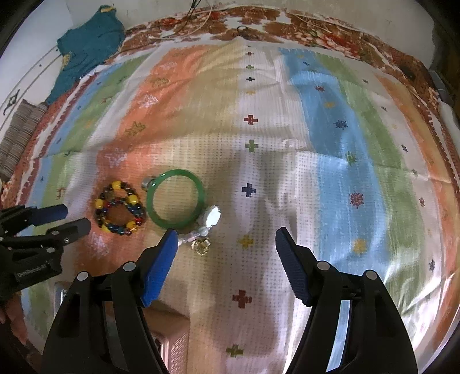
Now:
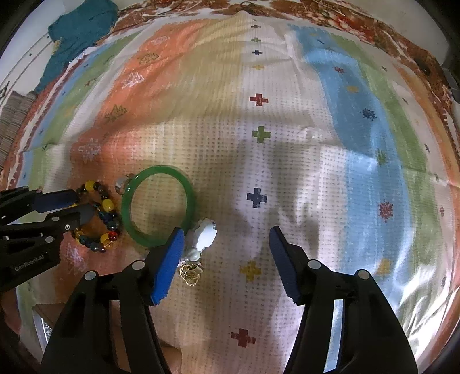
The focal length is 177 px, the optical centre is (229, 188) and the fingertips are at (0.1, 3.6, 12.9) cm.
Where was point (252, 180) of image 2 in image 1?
[245, 178]
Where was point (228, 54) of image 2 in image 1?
[227, 81]
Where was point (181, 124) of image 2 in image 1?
[193, 139]
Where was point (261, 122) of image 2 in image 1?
[252, 137]
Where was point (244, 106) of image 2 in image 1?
[239, 125]
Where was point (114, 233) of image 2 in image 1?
[140, 219]
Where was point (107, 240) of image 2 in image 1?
[133, 225]
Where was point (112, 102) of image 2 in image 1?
[131, 119]
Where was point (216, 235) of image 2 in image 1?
[220, 216]
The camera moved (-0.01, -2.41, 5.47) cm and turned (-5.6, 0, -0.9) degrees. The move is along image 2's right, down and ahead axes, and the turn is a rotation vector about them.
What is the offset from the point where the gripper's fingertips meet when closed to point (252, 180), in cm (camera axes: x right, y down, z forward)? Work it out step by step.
In image 1: (245, 178)
Lens distortion: small
With the camera's turn undone = (245, 178) rotated by (5.6, 0, 0.9) degrees = (245, 161)
Disparity in y = 161 − 180 = -19 px
Pixels from centre = 161 − 188 = -27 px
Depth = (focal length × move down − pixels from centre × move ahead) / disparity = (177 × (-2.41) − (-27) × 5.47) / (-19) = (-426.57 − (-147.69)) / (-19) = -278.88 / (-19) = 14.7 cm
Right of the camera = (x − centre x) × depth / focal length = (252 − 229) × 14.7 / 177 = 1.9 cm
Down from the camera = (y − centre y) × depth / focal length = (180 − 188) × 14.7 / 177 = -0.7 cm
Offset = (right, down, depth) − fingertips = (1.9, -0.7, 14.7) − (0.1, 3.6, 12.9) = (1.8, -4.3, 1.8) cm
Between the fingers? no
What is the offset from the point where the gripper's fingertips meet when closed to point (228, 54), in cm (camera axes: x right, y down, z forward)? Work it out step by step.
In image 1: (227, 81)
Lens distortion: too large to triangulate
Depth by eye ≈ 20.8 cm
Right of the camera ≈ -0.1 cm
Down from the camera ≈ -19.8 cm
Offset = (right, down, depth) − fingertips = (-0.1, -19.8, 20.8) − (0.1, 3.6, 12.9) = (-0.2, -23.4, 7.9) cm
Between the fingers? no
